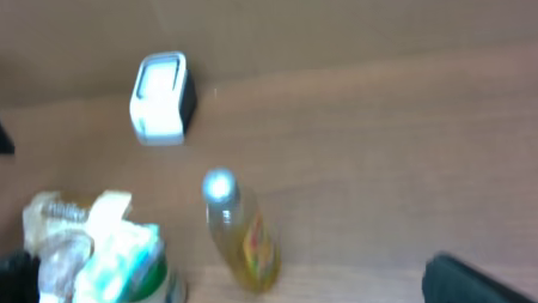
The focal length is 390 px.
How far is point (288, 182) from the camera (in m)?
0.52
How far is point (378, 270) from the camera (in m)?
0.41
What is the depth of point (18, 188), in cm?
66.6
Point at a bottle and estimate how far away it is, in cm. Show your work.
Location: (242, 238)
Edge pixels: (214, 242), (261, 219)
Apparent span = sqrt((261 - 214)**2 + (242 - 219)**2) = 52 px
True span ~ 5.0 cm
Distance from the camera = focal length * true span / apparent span = 390 * 5.0 / 52 = 37.5 cm
